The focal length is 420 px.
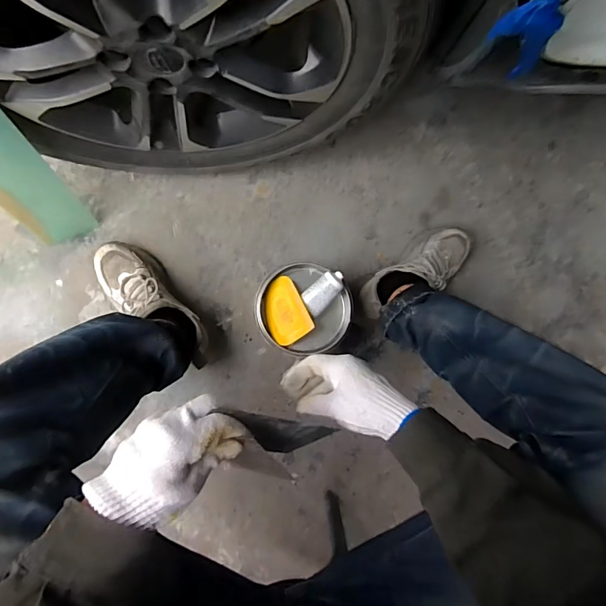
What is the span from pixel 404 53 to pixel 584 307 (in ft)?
2.207

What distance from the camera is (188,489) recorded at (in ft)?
1.102

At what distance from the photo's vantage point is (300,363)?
0.495 meters

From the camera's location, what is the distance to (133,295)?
681 mm

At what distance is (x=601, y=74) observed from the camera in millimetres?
554

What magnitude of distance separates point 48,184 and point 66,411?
38.6 cm

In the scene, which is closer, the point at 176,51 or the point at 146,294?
the point at 176,51

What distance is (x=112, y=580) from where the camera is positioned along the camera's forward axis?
297 millimetres

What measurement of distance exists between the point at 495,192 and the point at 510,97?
0.599ft

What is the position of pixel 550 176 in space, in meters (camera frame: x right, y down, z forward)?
(0.500, -0.256, 0.875)

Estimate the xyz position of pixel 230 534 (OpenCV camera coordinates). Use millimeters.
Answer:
(-136, 430, 761)

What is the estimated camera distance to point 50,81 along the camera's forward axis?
48.6 cm

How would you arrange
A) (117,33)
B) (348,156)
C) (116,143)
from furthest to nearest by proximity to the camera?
1. (348,156)
2. (116,143)
3. (117,33)

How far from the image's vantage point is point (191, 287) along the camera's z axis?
0.781 metres

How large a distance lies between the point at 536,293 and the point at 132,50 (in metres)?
0.806

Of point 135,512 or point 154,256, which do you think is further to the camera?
point 154,256

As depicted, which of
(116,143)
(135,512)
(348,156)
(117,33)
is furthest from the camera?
(348,156)

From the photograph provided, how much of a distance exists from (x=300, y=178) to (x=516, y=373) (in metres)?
0.515

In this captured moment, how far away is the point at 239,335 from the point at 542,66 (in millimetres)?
589

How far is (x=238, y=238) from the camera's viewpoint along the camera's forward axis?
30.89 inches

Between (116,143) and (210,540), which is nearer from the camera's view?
(116,143)

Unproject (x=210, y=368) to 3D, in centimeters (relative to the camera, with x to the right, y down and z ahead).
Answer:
(-17.2, 12.3, 76.4)

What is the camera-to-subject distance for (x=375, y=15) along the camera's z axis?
1.343ft
